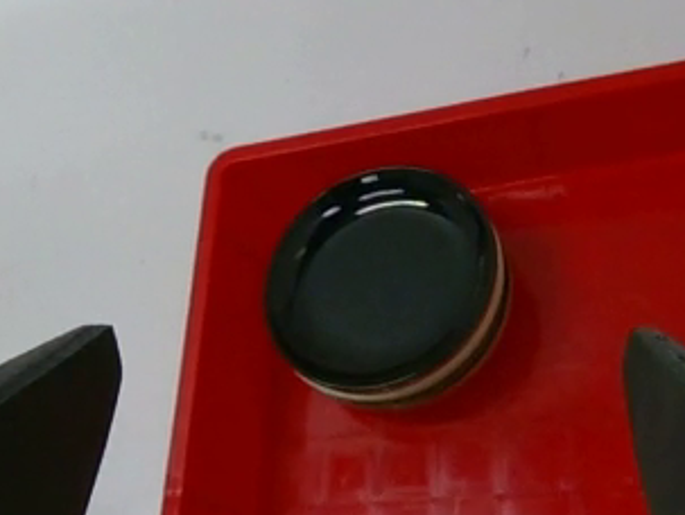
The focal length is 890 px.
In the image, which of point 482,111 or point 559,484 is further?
point 482,111

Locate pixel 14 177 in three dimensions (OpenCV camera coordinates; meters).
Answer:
(-0.288, -0.071, 0.798)

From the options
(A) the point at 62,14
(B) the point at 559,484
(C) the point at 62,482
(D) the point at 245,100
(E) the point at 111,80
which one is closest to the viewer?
(C) the point at 62,482

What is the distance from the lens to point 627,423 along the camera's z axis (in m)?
0.499

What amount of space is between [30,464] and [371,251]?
0.437 m

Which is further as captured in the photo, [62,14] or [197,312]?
[62,14]

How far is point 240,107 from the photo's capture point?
0.729m

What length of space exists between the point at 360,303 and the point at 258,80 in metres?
0.272

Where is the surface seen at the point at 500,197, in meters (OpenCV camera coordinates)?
(0.107, -0.041, 0.593)

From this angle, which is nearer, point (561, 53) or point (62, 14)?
point (561, 53)

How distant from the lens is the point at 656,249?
535 millimetres

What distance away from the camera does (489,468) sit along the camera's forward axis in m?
0.519

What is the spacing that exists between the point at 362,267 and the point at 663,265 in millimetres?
184

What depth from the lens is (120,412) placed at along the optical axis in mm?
644

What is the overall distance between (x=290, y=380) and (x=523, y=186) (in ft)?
0.663

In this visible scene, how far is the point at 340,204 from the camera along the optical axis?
1.875ft

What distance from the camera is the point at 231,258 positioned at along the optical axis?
585 millimetres

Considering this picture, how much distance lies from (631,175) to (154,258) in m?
0.360

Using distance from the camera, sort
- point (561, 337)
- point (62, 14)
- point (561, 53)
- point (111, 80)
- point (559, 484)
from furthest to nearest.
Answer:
point (62, 14)
point (111, 80)
point (561, 53)
point (561, 337)
point (559, 484)

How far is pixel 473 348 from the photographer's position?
1.683ft

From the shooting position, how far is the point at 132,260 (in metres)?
0.701

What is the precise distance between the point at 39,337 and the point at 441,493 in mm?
352

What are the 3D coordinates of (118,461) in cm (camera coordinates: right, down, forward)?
(-15.4, 14.1, 62.7)
